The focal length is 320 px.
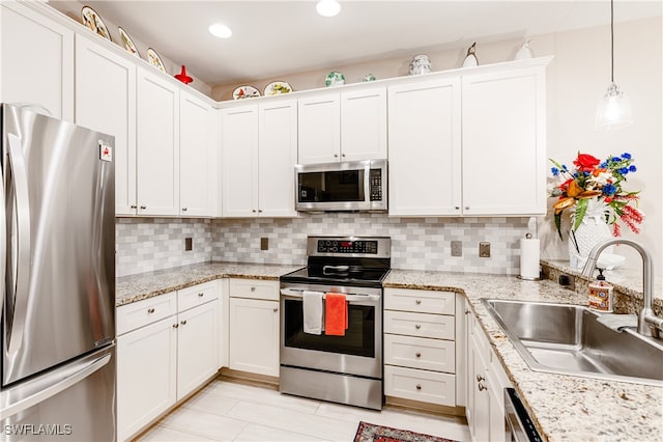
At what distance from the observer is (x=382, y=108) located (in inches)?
96.7

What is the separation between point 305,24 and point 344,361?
237cm

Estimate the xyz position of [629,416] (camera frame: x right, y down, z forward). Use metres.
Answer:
(0.65, 0.42, 0.69)

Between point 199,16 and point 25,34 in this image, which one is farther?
point 199,16

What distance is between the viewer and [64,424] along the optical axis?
1.35 metres

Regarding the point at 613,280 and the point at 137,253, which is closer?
the point at 613,280

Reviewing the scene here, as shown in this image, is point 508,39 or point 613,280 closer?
point 613,280

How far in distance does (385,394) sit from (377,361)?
0.25 metres

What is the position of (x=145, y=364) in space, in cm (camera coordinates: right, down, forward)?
(-108, 84, 186)

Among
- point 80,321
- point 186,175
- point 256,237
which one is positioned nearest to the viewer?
point 80,321

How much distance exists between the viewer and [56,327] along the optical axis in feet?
4.24

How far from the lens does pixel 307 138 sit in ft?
8.64

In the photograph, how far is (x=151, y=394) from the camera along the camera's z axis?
6.27ft

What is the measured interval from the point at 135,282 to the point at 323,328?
132 centimetres

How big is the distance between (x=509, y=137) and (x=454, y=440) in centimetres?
195

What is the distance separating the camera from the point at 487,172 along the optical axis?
88.3 inches

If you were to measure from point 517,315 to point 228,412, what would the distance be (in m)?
1.92

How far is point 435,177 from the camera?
2.35 m

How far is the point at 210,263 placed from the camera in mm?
3232

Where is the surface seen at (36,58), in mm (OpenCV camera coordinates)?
(-1413, -777, 1533)

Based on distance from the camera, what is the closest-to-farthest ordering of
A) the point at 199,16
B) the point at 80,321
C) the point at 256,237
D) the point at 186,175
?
1. the point at 80,321
2. the point at 199,16
3. the point at 186,175
4. the point at 256,237

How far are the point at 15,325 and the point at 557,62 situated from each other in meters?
3.45

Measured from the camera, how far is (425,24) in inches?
89.3
